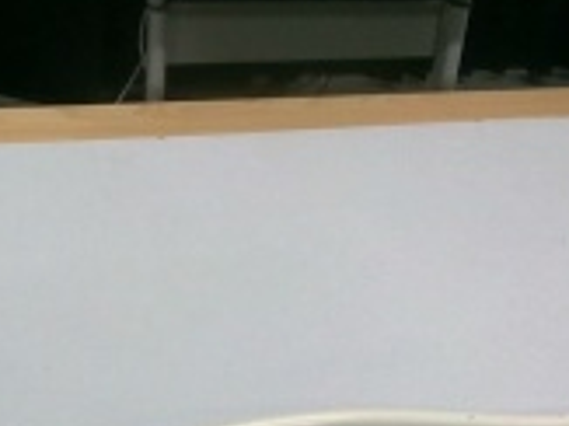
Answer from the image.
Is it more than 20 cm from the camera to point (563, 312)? yes
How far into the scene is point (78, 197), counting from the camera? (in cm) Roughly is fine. approx. 36 cm
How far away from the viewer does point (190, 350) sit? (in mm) approx. 276 mm
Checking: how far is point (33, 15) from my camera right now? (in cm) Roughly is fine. approx. 190 cm
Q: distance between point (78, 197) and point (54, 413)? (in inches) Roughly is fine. approx. 6 in
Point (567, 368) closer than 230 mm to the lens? no
